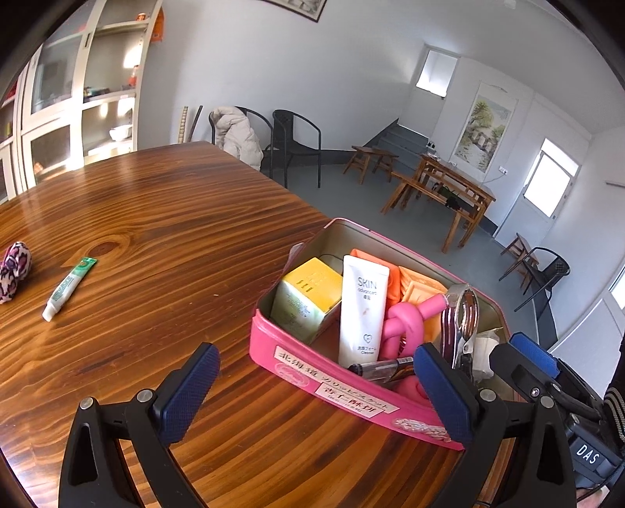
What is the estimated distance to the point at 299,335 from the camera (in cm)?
19.6

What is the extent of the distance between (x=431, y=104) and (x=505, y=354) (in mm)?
4773

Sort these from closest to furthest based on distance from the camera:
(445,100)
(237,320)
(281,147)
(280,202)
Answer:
(237,320), (280,202), (281,147), (445,100)

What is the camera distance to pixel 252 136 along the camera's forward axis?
1.520 metres

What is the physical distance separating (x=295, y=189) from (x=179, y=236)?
2144 millimetres

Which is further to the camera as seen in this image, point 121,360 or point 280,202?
point 280,202

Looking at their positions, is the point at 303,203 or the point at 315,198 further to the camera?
the point at 315,198

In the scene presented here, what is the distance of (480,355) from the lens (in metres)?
0.193

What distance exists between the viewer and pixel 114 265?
0.200 meters

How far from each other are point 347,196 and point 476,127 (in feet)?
9.563

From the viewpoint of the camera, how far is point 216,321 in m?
0.199

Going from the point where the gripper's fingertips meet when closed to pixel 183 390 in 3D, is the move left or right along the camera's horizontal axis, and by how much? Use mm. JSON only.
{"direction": "left", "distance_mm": 48}

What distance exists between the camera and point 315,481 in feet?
0.398

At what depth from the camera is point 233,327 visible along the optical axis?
19.9 centimetres

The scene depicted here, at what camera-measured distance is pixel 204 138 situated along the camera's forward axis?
165.9cm

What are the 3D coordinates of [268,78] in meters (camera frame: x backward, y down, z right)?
(-1.643, -1.822, -0.440)

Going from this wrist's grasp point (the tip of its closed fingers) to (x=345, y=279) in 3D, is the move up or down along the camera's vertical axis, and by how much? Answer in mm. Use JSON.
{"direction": "up", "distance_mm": 32}

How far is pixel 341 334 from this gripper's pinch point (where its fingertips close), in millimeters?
47

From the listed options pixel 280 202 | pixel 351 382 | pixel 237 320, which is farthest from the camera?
pixel 280 202

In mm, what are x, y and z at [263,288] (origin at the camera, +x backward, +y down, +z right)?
(-243, 14, -54)

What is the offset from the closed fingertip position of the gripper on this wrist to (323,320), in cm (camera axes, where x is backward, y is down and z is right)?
(-4.0, -0.3, 0.5)

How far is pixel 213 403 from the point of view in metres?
0.146

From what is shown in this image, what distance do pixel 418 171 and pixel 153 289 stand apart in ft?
9.238

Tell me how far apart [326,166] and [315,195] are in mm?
1119

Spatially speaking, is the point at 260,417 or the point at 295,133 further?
the point at 295,133

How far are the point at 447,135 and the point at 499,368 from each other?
458.2 cm

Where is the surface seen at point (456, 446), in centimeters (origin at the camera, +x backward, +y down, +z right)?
(-14.6, 15.1, 12.5)
